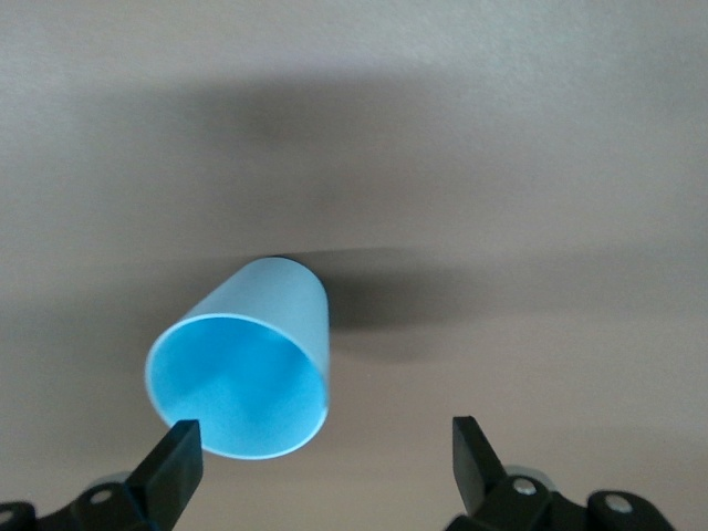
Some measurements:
From the lens, the cup at (246, 366) is about 9.5 inches away.
Seen from the camera, the spot at (240, 343) lies at a depth of 9.8 inches.
The range from the camera to the spot at (687, 219) is 8.6 inches.
In this photo, of the spot at (350, 365) and the spot at (584, 92), the one closer to the camera is the spot at (584, 92).
The spot at (370, 154) sits 8.4 inches from the camera.
The distance from the camera to the spot at (50, 415) is 12.0 inches.
